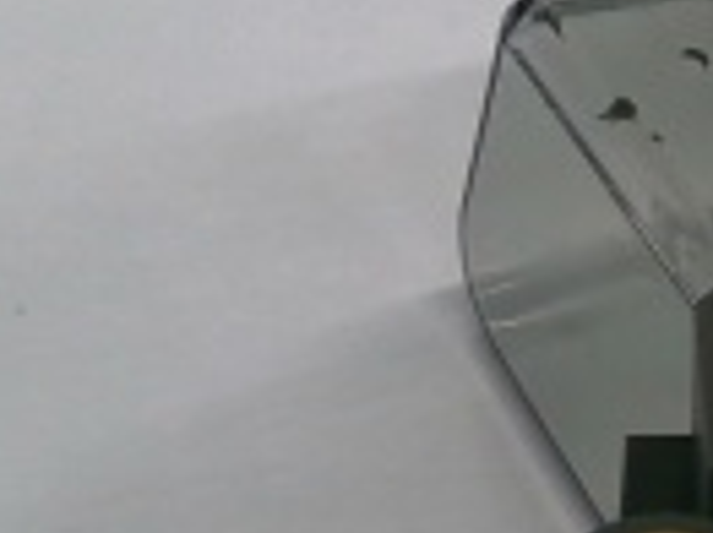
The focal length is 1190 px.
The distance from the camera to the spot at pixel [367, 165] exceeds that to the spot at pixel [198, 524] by 3.8 centimetres.
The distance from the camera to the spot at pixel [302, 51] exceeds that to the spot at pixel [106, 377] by 4.1 centimetres.
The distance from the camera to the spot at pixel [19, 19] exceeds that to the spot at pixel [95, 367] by 3.7 centimetres.
